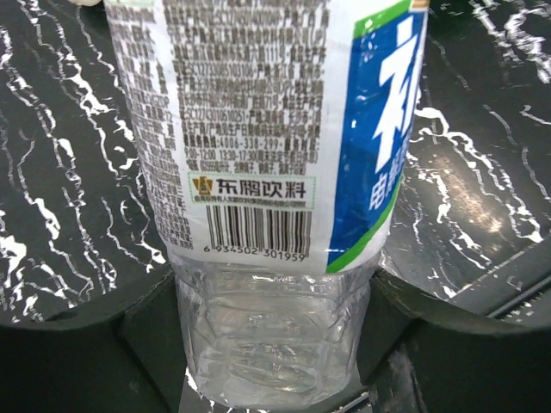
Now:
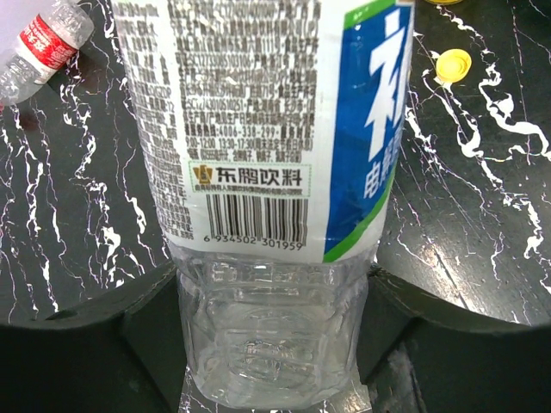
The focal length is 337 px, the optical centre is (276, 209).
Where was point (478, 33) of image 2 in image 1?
hidden
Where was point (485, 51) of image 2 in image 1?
hidden
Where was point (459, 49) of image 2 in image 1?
hidden
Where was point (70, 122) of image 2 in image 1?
out of view
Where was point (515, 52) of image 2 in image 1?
hidden
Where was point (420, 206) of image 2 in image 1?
hidden
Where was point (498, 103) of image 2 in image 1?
hidden
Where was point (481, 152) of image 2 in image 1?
hidden
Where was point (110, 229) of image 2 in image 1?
[9, 238]
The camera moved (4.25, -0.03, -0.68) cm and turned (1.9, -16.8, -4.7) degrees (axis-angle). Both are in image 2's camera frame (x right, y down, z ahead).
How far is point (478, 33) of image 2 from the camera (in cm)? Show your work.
Match in image 1: hidden, so can't triangulate
Estimated depth: about 33.4 cm
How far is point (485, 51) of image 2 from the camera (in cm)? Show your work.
Match in image 1: hidden, so can't triangulate
Estimated depth: about 32.9 cm
